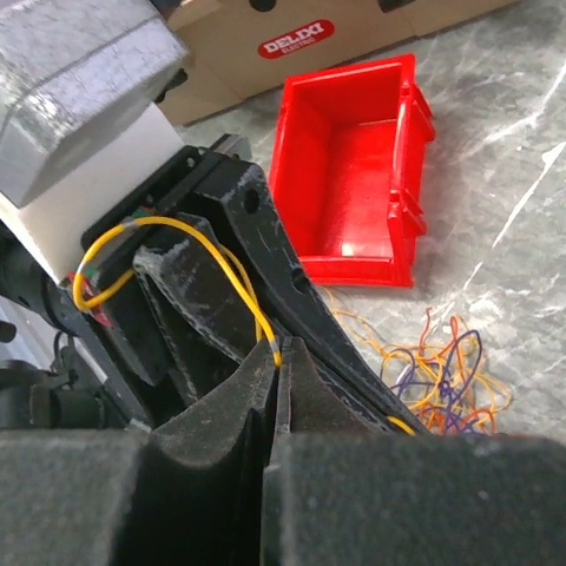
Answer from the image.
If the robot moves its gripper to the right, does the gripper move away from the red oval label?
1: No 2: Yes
1
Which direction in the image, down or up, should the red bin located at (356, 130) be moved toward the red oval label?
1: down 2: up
2
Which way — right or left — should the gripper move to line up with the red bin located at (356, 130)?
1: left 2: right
2
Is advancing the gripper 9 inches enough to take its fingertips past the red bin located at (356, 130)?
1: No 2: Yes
1
